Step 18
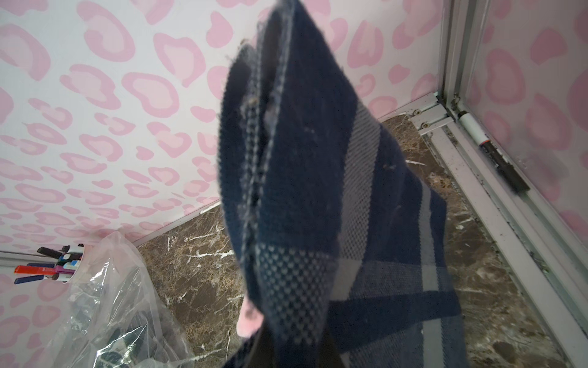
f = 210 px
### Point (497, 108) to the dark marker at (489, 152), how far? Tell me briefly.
That's roughly 2.3 inches.

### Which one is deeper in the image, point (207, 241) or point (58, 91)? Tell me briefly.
Point (207, 241), I'd say.

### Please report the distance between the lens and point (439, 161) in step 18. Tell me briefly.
12.2 inches, roughly.

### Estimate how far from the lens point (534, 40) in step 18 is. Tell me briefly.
Estimated at 8.3 inches.

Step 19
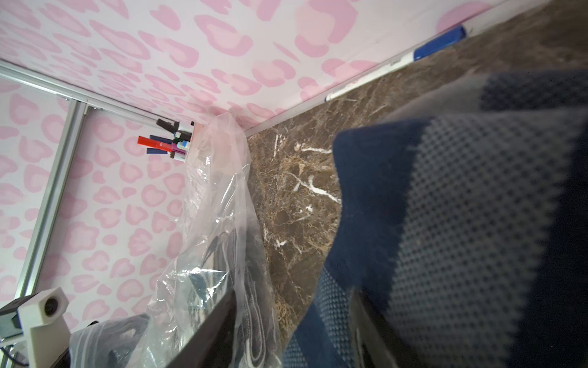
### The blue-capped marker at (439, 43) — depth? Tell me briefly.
About 6.0 inches.

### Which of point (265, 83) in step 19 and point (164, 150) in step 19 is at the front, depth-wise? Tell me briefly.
Point (265, 83) in step 19, by the look of it.

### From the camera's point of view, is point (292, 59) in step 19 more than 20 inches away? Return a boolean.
false

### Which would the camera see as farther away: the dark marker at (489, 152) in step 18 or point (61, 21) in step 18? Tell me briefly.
I'd go with the dark marker at (489, 152) in step 18.

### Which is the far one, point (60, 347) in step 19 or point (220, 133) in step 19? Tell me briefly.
I think point (220, 133) in step 19.

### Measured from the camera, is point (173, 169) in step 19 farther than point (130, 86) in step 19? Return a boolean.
true

